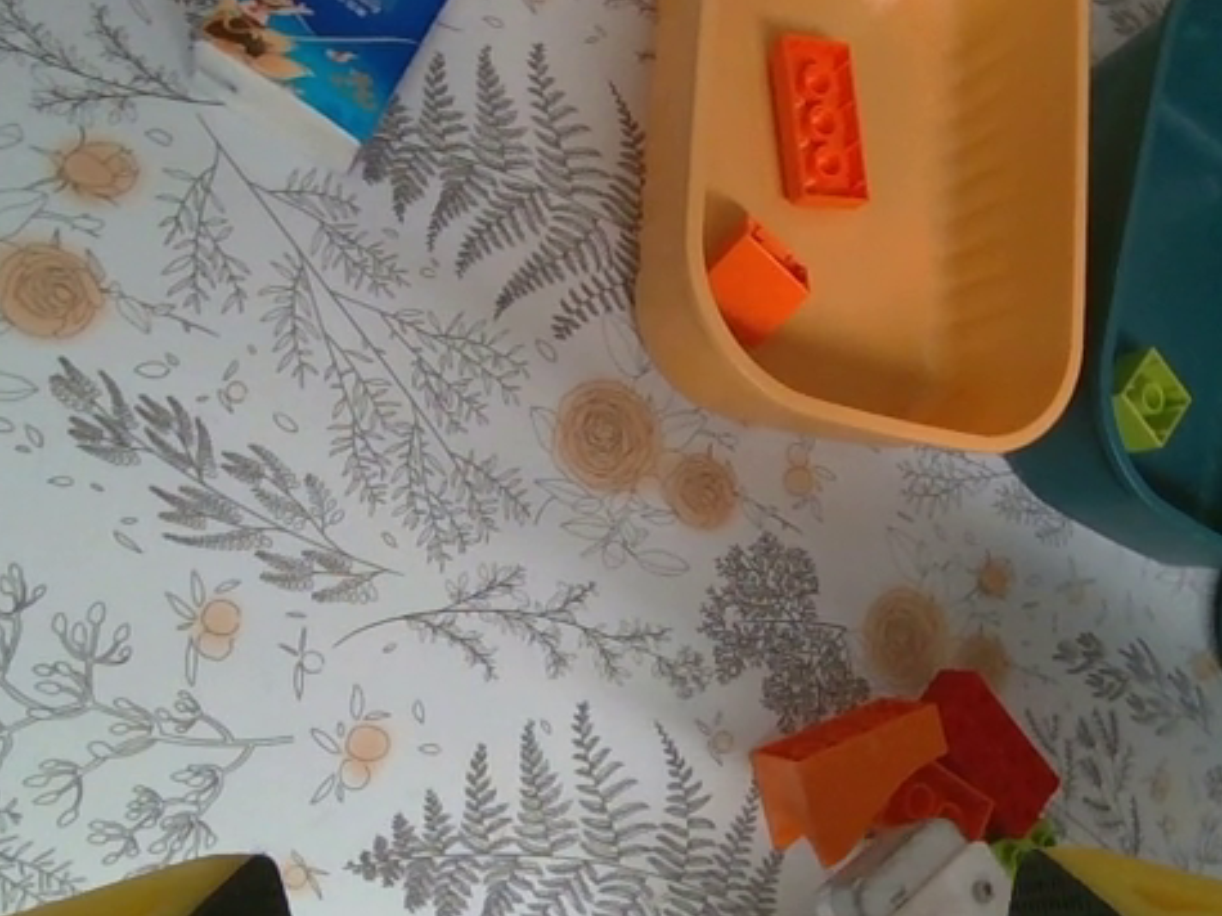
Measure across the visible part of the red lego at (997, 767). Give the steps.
Actual span ≈ 6.9 cm
Edge pixels: (931, 682), (1037, 818)
Span in the image = sqrt((1037 - 931)^2 + (818 - 682)^2) = 172 px
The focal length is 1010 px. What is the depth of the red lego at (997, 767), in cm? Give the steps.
Depth = focal length * actual span / span in the image = 1010 * 6.9 / 172 = 40.5 cm
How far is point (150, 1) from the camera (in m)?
0.298
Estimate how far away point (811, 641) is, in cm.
37.9
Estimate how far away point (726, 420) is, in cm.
37.1
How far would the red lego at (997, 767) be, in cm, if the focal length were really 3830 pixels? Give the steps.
Depth = focal length * actual span / span in the image = 3830 * 6.9 / 172 = 153.6 cm
